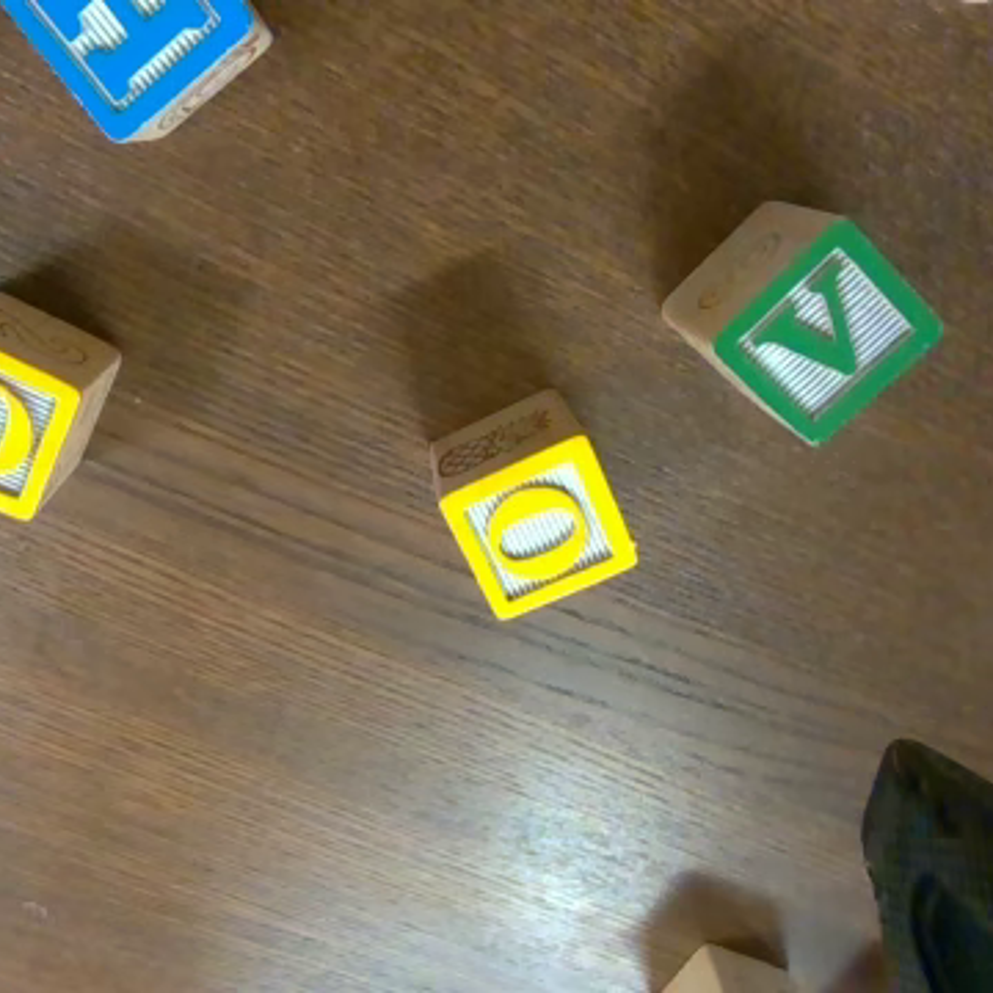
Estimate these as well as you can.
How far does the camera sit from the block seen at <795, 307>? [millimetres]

Depth: 153 mm.

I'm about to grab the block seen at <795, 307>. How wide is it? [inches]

It's about 1.6 in across.

